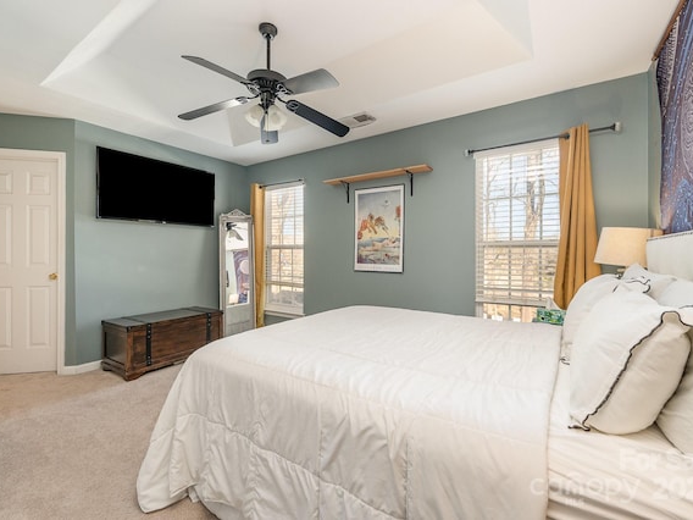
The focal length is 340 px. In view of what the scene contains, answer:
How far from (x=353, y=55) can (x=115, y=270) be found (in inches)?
131

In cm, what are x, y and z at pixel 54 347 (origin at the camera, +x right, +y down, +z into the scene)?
(-299, 90, 356)

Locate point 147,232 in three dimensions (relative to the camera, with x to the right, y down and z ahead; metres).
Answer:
(-2.35, -0.32, 4.07)

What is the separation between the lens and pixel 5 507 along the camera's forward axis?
169 centimetres

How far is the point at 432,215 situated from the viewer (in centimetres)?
349

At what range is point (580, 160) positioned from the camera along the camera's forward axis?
2.65 metres

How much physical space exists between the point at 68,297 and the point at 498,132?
4.53 meters

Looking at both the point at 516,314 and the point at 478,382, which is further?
the point at 516,314

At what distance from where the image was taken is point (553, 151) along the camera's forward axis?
2.87 metres

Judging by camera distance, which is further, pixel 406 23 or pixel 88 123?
pixel 88 123

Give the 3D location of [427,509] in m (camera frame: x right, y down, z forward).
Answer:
(0.23, 0.70, 0.95)

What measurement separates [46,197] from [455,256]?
4.18 meters

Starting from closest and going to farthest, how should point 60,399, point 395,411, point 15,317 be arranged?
point 395,411 < point 60,399 < point 15,317

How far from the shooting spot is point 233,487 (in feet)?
4.88

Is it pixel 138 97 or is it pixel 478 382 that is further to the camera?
pixel 138 97

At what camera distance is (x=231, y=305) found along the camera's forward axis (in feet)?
15.5

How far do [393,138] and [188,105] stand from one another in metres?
2.12

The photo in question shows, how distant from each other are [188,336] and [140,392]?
0.85 m

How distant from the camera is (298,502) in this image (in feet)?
4.12

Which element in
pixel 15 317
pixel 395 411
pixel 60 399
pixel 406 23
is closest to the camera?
pixel 395 411

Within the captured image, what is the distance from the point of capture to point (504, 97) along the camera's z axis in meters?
2.94

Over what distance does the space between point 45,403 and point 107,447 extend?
1.13 meters

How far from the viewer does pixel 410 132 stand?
366cm
